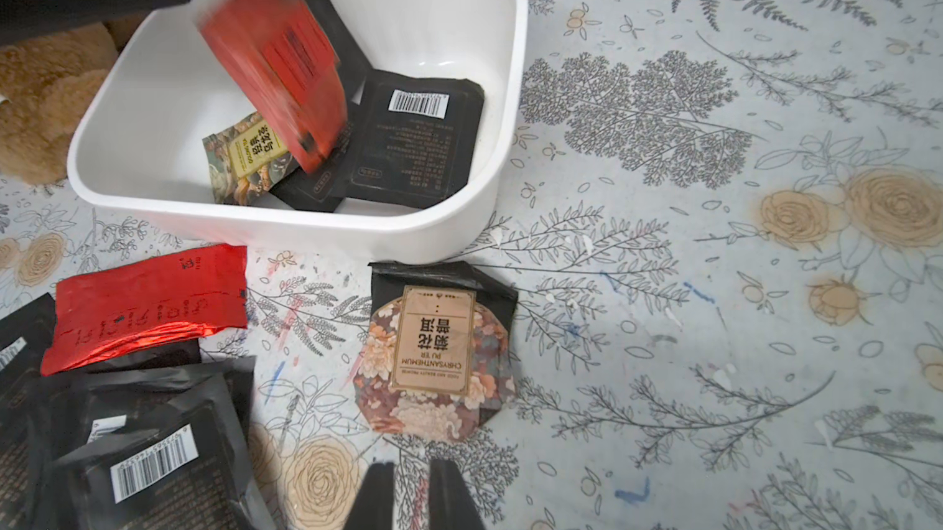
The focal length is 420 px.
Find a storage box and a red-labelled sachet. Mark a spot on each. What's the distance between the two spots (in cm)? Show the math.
Storage box: pixel (435, 10), depth ~ 25.3 cm
Red-labelled sachet: pixel (148, 303), depth ~ 22.4 cm
Offset across the image ~ 22.4 cm
Depth offset = 25.3 - 22.4 = 2.9 cm
Straight-line distance = sqrt(offset across the image**2 + depth offset**2) = sqrt(22.4**2 + 2.9**2) = 22.6 cm
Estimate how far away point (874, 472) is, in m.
0.154
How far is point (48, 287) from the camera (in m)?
0.284
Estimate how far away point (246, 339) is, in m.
0.233
